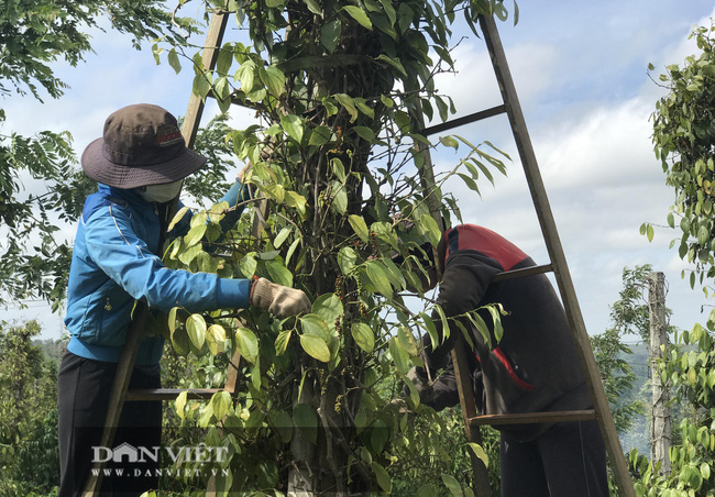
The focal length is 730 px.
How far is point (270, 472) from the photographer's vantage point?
2.00 meters

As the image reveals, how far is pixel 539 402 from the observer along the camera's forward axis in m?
2.56

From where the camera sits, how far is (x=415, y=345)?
180cm

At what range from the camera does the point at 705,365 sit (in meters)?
3.65

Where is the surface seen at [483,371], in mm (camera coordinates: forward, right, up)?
(2658, 461, -449)

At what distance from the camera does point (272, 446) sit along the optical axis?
2045 mm

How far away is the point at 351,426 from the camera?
2010 mm

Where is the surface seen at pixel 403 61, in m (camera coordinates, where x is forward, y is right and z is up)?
(2.21, 0.14, 0.57)

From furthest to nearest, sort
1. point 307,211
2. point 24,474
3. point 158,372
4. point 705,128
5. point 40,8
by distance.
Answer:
point 24,474 → point 40,8 → point 705,128 → point 158,372 → point 307,211

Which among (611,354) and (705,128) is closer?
(705,128)

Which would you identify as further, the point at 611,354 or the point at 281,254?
the point at 611,354

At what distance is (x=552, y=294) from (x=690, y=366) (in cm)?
142

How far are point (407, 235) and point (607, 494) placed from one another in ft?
4.10

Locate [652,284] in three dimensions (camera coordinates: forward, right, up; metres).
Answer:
(8.73, 3.55, -0.43)

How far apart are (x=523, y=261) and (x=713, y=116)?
5.34 ft

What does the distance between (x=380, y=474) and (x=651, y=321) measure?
7644 mm

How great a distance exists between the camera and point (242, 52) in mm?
1963

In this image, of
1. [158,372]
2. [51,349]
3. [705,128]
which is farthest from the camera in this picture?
[51,349]

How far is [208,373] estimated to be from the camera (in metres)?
2.82

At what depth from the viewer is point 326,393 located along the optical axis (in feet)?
6.50

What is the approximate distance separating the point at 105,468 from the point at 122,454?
77mm

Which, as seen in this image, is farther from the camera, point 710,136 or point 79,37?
point 79,37

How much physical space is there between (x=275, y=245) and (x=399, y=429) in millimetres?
655
